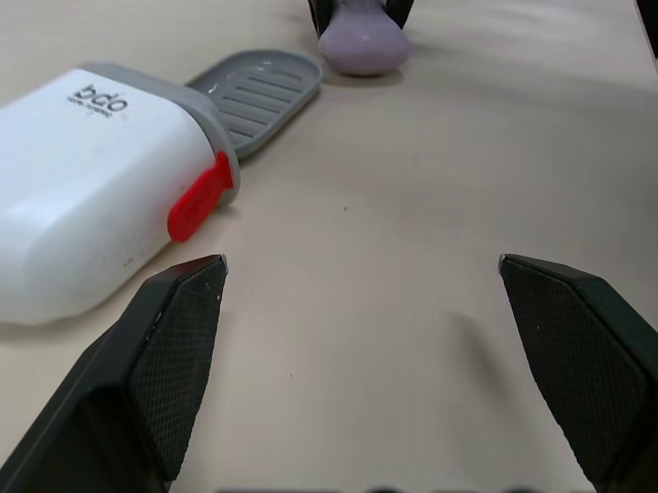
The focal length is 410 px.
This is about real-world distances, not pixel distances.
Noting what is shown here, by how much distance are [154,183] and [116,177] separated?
0.011 m

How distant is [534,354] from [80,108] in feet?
0.509

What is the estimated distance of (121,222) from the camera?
116mm

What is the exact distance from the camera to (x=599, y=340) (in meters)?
0.066

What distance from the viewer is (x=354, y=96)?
0.221 metres

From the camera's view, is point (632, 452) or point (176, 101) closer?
point (632, 452)

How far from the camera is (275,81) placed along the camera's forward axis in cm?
21.8

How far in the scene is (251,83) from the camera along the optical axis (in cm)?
21.6

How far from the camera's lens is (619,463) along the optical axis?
62 mm

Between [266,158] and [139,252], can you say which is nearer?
[139,252]

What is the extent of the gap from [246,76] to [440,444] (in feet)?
0.669

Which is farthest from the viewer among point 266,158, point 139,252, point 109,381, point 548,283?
point 266,158

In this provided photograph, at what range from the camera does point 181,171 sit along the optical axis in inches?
5.12

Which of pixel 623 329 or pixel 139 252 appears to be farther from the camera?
pixel 139 252

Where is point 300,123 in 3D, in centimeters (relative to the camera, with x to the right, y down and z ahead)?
(-1.4, -6.0, 19.8)

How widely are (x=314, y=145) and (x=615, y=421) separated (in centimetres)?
15.3

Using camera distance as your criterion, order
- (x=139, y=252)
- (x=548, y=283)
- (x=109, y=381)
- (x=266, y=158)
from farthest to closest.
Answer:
(x=266, y=158), (x=139, y=252), (x=548, y=283), (x=109, y=381)

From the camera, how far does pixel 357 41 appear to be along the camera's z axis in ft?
0.727

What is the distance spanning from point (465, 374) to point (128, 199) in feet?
0.350

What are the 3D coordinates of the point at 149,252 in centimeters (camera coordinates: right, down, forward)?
(-5.8, 0.2, 12.8)

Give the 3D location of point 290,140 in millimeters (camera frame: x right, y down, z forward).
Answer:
(-18, -49, 187)

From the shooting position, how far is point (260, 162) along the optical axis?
174mm

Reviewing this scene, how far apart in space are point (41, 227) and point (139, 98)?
6.3cm
